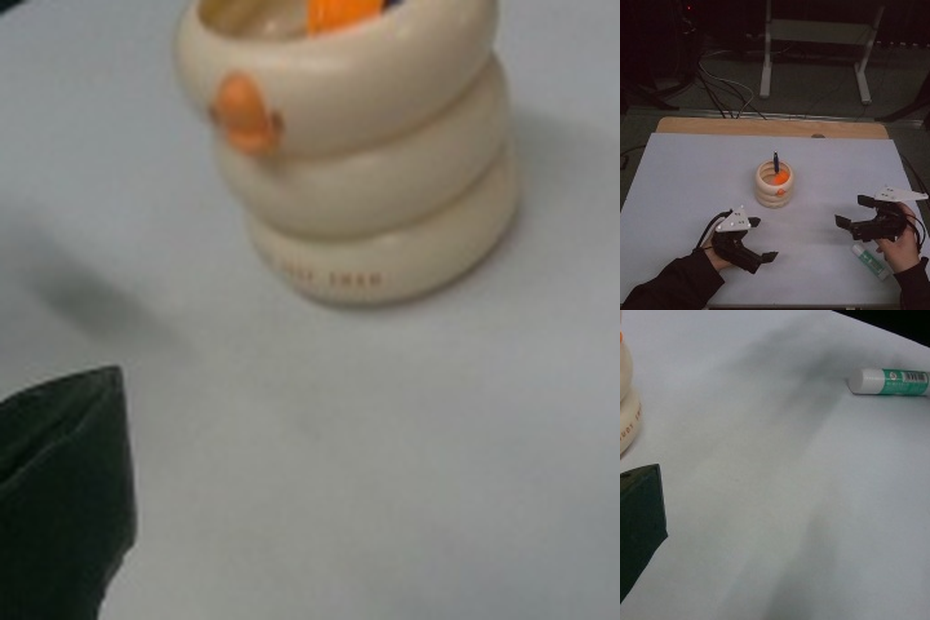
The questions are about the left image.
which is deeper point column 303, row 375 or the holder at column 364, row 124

point column 303, row 375

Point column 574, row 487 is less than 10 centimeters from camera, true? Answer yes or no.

No

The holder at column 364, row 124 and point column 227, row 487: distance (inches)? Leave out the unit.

4.6

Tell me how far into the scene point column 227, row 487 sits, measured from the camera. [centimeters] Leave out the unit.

24.7

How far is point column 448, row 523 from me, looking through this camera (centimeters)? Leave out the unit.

21.5

